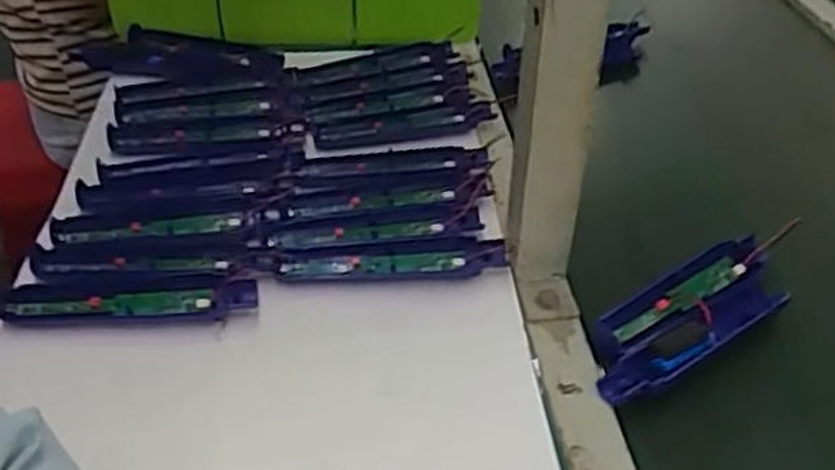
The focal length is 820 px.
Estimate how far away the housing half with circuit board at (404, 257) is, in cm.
60.8
